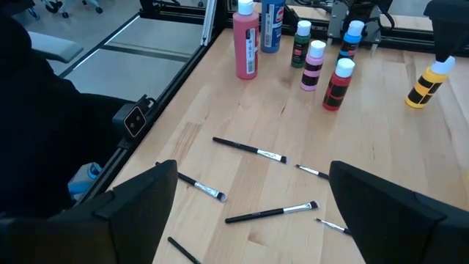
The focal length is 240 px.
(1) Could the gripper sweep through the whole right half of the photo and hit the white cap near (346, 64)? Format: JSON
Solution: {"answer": "yes"}
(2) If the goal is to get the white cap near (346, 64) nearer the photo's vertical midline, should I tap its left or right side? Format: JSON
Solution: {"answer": "right"}
